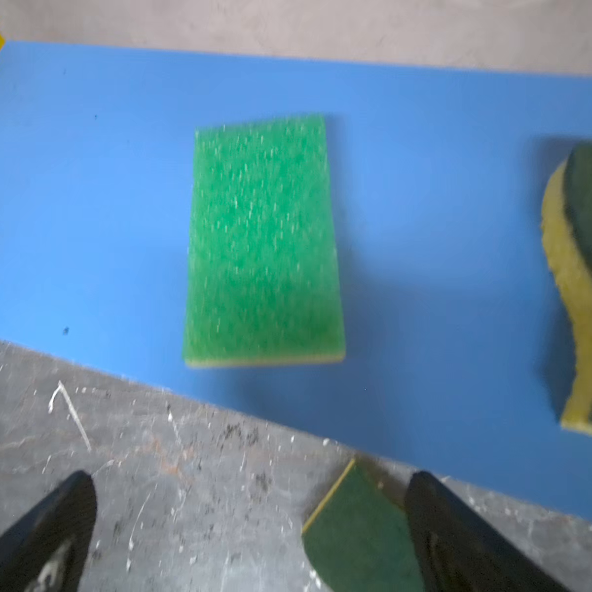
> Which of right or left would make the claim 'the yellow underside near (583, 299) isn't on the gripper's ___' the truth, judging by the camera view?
left
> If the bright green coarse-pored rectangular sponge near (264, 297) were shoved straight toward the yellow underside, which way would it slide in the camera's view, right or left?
right
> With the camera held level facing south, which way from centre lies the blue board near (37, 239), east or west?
east
